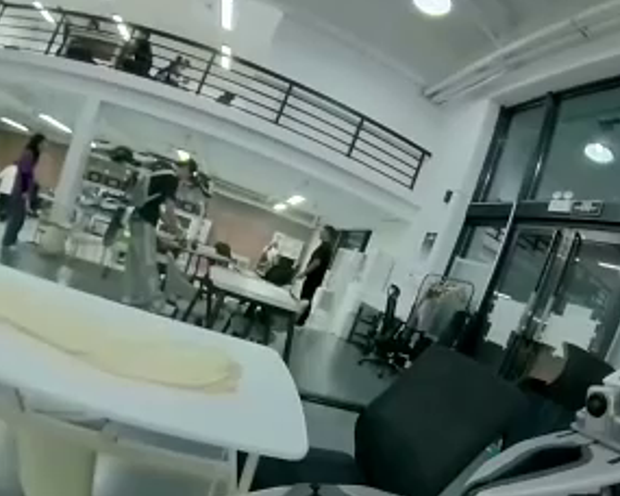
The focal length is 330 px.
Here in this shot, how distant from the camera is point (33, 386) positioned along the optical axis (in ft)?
1.378

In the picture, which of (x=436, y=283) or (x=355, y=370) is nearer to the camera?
(x=355, y=370)

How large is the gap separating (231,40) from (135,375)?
729.8cm

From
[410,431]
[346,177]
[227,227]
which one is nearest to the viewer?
[410,431]

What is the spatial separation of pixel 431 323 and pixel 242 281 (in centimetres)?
282.8

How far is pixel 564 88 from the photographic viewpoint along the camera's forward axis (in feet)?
12.382

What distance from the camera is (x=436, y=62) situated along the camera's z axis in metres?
5.509

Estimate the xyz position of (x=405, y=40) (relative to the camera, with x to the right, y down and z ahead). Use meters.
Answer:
(1.593, -3.625, 5.341)

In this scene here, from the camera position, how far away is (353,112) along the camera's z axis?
5.564 m

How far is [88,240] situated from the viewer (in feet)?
16.362

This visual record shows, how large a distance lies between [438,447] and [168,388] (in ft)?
2.320

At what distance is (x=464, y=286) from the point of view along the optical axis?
395.1cm

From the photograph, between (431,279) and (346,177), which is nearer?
(431,279)

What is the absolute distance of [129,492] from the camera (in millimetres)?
975

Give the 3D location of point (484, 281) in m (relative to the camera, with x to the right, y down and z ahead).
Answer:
(2.263, 0.369, 3.996)

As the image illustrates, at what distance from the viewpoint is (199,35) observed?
21.157 feet

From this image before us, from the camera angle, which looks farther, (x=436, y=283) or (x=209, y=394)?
(x=436, y=283)

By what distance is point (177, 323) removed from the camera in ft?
3.372

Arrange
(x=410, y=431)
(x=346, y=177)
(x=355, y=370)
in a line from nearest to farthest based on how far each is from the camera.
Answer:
(x=410, y=431)
(x=355, y=370)
(x=346, y=177)

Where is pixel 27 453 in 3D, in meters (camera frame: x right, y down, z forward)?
(-0.874, 0.571, 0.681)

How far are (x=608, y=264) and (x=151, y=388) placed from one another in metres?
3.776

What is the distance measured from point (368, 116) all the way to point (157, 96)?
3.416m

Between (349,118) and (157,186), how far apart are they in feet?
11.889
